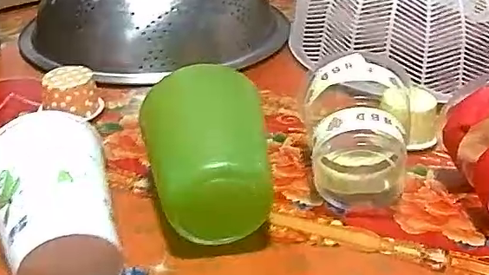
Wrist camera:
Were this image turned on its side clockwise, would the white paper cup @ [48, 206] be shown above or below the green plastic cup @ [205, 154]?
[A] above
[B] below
A
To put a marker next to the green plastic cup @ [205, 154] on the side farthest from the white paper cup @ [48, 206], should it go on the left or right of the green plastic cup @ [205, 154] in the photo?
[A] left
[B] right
B
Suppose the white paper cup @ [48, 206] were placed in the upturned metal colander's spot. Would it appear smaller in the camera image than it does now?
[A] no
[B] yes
B
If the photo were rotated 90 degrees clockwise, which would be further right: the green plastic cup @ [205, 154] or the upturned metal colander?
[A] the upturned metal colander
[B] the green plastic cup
A
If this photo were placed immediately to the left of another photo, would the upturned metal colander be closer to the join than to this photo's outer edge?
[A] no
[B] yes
A
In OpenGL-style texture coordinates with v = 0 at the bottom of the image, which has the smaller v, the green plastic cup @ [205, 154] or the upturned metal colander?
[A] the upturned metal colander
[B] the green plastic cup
B
